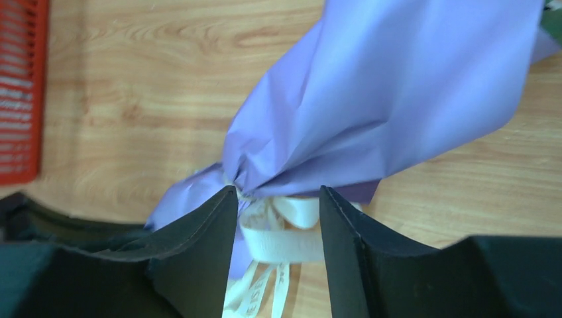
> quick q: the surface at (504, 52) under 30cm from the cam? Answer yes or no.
yes
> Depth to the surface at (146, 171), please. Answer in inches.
13.5in
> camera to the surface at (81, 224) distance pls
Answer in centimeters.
22.1cm
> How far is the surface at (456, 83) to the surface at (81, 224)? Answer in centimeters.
28.1cm
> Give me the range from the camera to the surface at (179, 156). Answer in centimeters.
32.8cm
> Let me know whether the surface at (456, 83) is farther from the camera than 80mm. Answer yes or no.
yes
